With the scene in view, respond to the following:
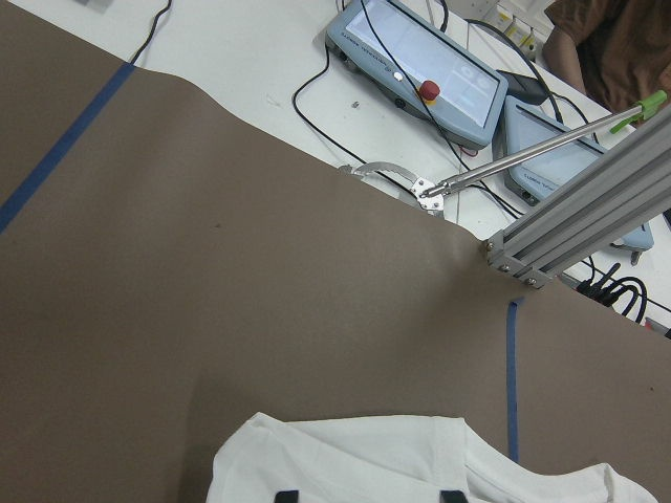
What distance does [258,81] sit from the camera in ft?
2.08

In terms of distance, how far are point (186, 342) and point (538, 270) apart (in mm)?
332

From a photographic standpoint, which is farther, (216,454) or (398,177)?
(398,177)

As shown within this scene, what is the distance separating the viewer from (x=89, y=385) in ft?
0.91

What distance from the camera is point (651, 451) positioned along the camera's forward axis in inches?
17.81

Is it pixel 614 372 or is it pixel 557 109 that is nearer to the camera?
pixel 614 372

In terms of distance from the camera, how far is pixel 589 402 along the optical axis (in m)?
0.45

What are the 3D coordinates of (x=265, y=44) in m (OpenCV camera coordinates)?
(-0.097, -0.291, 0.677)

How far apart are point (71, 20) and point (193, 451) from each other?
50.7 centimetres

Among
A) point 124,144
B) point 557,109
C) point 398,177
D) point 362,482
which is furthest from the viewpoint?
point 557,109

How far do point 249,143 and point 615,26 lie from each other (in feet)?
4.53

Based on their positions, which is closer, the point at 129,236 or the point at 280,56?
the point at 129,236

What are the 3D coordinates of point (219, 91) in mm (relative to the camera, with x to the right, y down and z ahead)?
(-141, -198, 592)

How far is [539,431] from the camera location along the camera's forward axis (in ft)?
1.33

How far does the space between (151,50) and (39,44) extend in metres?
0.21

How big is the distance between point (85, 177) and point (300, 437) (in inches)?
9.05

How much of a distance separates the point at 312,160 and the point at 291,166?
2.4cm

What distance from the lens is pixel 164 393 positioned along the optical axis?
29.2 centimetres

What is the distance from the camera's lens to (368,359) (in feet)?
1.20

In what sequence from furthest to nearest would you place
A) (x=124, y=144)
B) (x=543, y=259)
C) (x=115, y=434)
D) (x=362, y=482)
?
(x=543, y=259) > (x=124, y=144) > (x=362, y=482) > (x=115, y=434)

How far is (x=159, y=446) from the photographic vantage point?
276 mm

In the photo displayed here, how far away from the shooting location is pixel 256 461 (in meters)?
0.29

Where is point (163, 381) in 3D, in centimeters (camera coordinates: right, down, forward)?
(-10.4, 7.7, 29.4)
